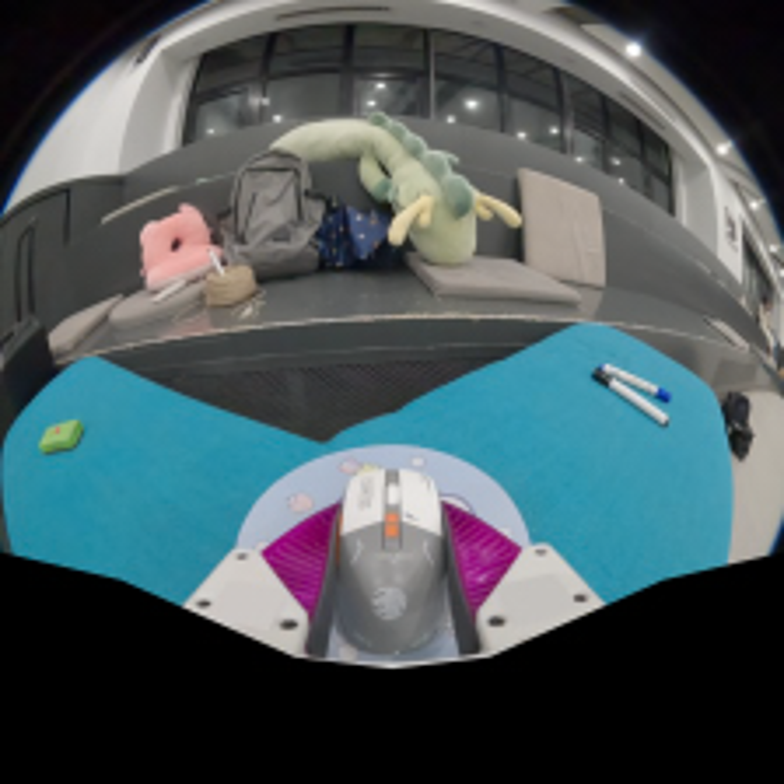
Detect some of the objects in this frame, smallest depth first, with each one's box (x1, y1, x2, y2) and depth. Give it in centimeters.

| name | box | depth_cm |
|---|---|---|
| light blue mouse pad | [238, 444, 528, 662] | 22.1 |
| green dragon plush toy | [270, 112, 522, 266] | 69.4 |
| gray backpack | [220, 150, 326, 280] | 75.2 |
| beige cushion | [406, 252, 581, 304] | 78.0 |
| pink neck pillow | [140, 203, 220, 290] | 78.2 |
| dark blue patterned bag | [315, 200, 402, 270] | 84.3 |
| beige cushion | [518, 168, 606, 287] | 99.3 |

